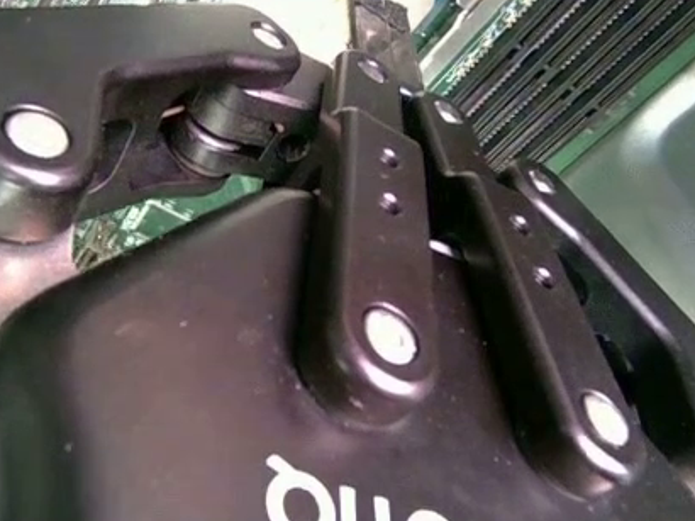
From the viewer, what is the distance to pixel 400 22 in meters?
0.14

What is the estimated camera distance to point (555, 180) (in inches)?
4.70

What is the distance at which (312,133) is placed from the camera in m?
0.11

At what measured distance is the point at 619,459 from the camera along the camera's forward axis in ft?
0.22

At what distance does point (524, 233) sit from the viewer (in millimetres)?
93

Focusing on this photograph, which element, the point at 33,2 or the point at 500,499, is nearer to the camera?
the point at 500,499

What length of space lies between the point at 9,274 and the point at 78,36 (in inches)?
1.30

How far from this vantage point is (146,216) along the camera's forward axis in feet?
0.68

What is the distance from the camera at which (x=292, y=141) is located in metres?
0.11

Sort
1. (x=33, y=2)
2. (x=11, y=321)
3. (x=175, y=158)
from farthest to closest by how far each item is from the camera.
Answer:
(x=33, y=2) > (x=175, y=158) > (x=11, y=321)

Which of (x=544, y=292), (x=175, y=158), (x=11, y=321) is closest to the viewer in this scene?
(x=11, y=321)

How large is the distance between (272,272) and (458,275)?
2.9 cm

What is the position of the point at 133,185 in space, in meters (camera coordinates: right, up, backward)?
(-0.032, 0.011, -0.098)

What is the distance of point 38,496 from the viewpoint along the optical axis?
0.154 ft

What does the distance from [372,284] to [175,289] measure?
0.02 meters

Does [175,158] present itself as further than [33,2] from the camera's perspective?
No

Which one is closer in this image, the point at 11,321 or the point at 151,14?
the point at 11,321

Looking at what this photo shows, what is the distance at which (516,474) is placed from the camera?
6.8cm

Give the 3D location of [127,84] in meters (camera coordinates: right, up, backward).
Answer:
(-0.028, 0.022, -0.083)

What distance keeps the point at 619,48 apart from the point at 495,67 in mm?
31

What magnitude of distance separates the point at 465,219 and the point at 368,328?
3.6cm

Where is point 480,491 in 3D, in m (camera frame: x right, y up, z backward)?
(0.012, -0.021, -0.064)
